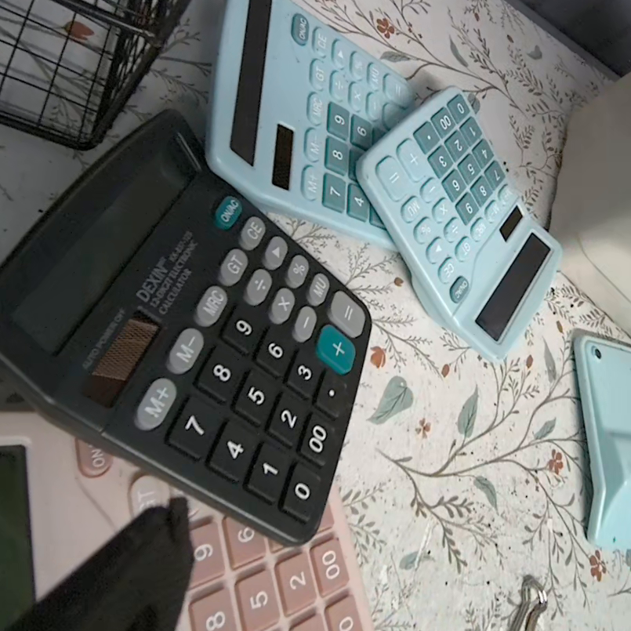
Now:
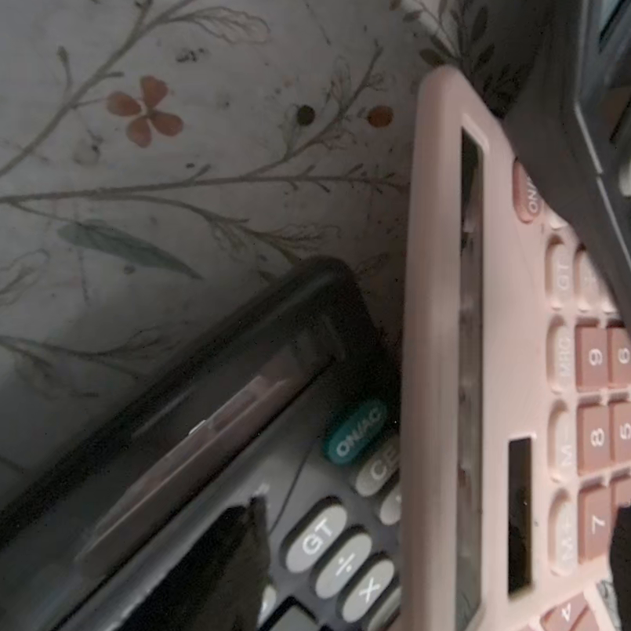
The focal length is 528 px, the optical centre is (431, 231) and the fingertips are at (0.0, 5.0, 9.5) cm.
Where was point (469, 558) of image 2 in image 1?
out of view
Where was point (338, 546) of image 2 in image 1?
out of view
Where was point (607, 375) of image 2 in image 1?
[227, 560]
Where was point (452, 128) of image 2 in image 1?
out of view
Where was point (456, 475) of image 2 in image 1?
out of view
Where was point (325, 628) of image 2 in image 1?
out of view
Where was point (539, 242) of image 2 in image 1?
[118, 484]
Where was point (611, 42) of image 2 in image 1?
[81, 340]
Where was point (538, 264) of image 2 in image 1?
[117, 503]
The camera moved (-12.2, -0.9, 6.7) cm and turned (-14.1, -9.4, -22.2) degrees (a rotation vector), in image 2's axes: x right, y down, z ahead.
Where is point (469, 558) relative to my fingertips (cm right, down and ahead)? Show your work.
Same point in image 1: out of view, so can't triangulate
Depth by eye: about 10.8 cm
Right of the camera: about 0.8 cm
Down from the camera: about 6.3 cm
Offset = (right, down, depth) - fingertips = (0.8, 6.3, 10.8) - (0.0, 5.0, 9.5) = (0.8, 1.3, 1.3) cm
Between the fingers? maybe
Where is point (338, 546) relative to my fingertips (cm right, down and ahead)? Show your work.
Same point in image 1: out of view, so can't triangulate
Depth by eye: about 13.4 cm
Right of the camera: about -2.4 cm
Down from the camera: about 7.5 cm
Offset = (right, down, depth) - fingertips = (-2.4, 7.5, 13.4) - (0.0, 5.0, 9.5) = (-2.4, 2.5, 3.9) cm
Between the fingers? no
